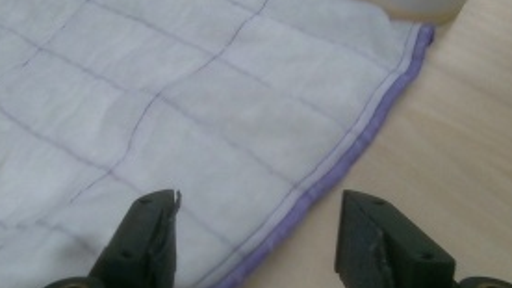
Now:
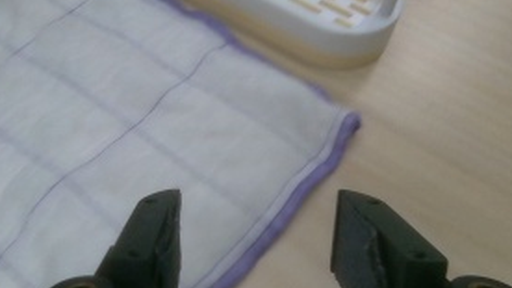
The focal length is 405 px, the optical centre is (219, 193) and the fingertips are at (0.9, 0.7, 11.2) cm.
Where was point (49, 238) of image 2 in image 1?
[154, 153]
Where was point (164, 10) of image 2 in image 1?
out of view
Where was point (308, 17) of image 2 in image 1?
out of view
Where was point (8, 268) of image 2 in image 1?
[119, 179]
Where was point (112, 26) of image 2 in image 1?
out of view
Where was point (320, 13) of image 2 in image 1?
out of view
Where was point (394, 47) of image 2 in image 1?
[473, 5]
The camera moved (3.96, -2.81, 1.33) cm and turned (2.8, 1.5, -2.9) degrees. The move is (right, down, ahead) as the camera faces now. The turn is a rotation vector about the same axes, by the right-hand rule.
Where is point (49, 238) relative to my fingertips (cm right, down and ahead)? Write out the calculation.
In image 1: (154, 153)
Lens distortion: small
Without the rotation = (154, 153) rotated by (-2.8, -1.5, 2.9) degrees = (145, 169)
Shift in x = 145 - 49 = 96 px
Pixels from centre = 145 - 219 = -74 px
Depth = (focal length * move right - pixels from centre * move ahead) / shift = (405 * 3.96 - (-74) * 1.33) / 96 = (1603.8 - (-98.42)) / 96 = 1702.22 / 96 = 17.7 cm
Right of the camera = (x - centre x) * depth / focal length = (49 - 219) * 17.7 / 405 = -7.4 cm
Down from the camera = (y - centre y) * depth / focal length = (238 - 193) * 17.7 / 405 = 2.0 cm
Offset = (right, down, depth) - fingertips = (-7.4, 2.0, 17.7) - (0.9, 0.7, 11.2) = (-8.3, 1.3, 6.5) cm
Would closing now pinch that exact spot? no
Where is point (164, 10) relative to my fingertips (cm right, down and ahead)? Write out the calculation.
In image 1: out of view, so can't triangulate
Estimated depth: about 25.2 cm
Right of the camera = (x - centre x) * depth / focal length = (164 - 219) * 25.2 / 405 = -3.4 cm
Down from the camera = (y - centre y) * depth / focal length = (10 - 193) * 25.2 / 405 = -11.4 cm
Offset = (right, down, depth) - fingertips = (-3.4, -11.4, 25.2) - (0.9, 0.7, 11.2) = (-4.3, -12.1, 14.0) cm
Would closing now pinch that exact spot? no
